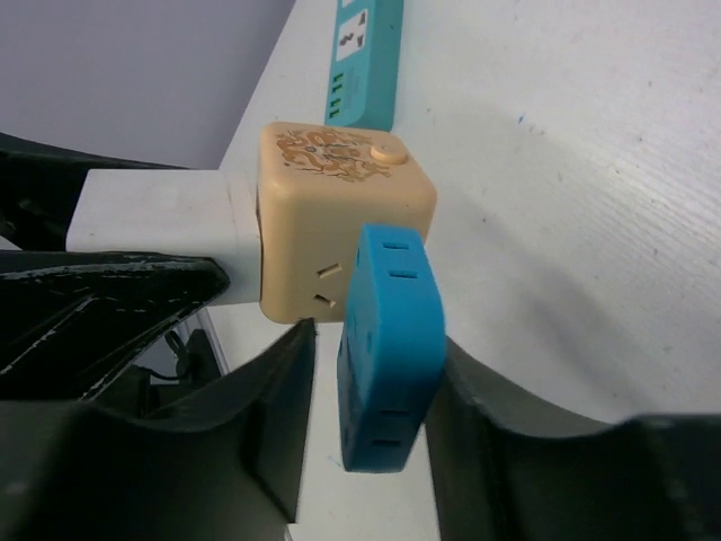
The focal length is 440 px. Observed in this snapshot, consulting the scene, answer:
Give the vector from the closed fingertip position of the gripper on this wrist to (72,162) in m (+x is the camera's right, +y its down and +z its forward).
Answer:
(-0.107, -0.060, 0.010)

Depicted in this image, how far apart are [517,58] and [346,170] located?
19.1cm

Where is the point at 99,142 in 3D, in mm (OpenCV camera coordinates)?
(-322, -161, 522)

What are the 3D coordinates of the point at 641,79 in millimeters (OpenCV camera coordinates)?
(135, -98, 217)

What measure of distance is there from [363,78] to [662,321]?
0.833 ft

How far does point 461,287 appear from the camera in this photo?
27.5 centimetres

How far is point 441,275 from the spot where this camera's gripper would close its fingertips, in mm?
147

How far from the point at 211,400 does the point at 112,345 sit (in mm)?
74

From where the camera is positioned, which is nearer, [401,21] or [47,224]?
[47,224]

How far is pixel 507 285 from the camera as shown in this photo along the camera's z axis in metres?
0.25

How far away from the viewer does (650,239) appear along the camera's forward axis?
20.4cm

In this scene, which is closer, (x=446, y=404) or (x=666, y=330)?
(x=446, y=404)

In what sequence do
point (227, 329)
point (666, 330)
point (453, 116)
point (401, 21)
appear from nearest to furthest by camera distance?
point (666, 330)
point (453, 116)
point (401, 21)
point (227, 329)

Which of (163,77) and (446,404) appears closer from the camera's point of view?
(446,404)

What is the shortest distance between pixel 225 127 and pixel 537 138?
0.45 meters

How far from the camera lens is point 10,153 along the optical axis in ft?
0.50

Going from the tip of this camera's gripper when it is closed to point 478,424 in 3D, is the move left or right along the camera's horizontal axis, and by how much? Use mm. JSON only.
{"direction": "right", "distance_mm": 18}

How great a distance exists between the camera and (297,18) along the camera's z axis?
48.1cm

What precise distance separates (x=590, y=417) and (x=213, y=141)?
1.807 feet

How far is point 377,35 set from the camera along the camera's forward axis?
335 mm

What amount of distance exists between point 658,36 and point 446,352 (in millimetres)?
212

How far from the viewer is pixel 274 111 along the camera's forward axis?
1.591 feet

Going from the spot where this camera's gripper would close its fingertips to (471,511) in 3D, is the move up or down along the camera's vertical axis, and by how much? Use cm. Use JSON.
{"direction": "down", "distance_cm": 2.1}

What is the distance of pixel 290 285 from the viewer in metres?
0.15

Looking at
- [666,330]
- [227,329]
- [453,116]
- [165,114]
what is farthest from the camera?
[165,114]

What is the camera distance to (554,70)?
9.89 inches

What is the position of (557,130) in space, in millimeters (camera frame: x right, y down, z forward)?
(104, -82, 245)
